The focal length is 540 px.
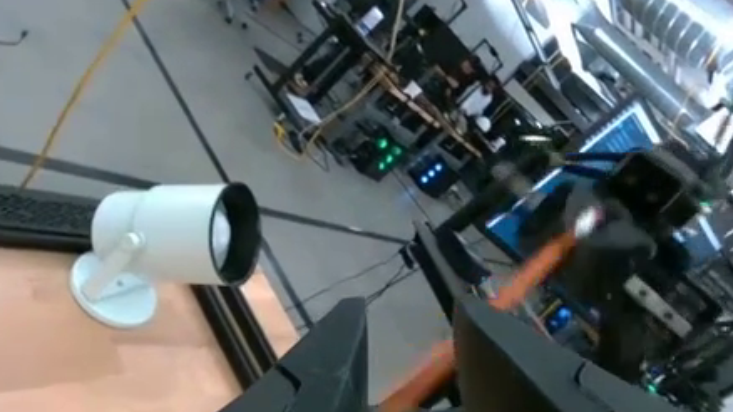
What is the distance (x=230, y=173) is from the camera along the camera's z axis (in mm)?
3047

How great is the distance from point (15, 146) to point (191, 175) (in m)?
0.90

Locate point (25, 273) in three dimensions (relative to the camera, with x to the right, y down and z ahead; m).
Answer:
(-0.349, 0.069, 0.542)

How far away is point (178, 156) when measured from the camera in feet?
9.11

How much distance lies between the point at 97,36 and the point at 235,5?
2354mm

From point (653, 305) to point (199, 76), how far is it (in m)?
3.74

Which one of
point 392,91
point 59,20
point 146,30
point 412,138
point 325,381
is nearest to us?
point 325,381

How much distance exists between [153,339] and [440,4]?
488.8cm

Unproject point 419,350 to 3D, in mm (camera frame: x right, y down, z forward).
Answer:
(320, 884, 3295)

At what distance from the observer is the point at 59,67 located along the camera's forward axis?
250.9cm

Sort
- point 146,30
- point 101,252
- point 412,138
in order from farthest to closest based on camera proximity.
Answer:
point 412,138 > point 146,30 > point 101,252

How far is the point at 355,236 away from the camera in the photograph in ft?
12.65

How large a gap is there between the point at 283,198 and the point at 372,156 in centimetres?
170.6

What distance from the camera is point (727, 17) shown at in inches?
150.56

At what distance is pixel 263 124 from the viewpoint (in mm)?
3992

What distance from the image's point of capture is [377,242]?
13.576ft

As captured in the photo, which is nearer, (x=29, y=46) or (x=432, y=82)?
(x=29, y=46)

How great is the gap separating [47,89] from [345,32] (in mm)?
2377

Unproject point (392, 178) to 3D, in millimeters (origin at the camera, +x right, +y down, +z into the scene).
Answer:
(255, -272, 5429)

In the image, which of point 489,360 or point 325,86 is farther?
point 325,86

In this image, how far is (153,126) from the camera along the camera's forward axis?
2.80 m

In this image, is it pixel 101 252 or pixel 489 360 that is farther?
pixel 101 252

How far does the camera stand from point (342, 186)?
4.44 metres
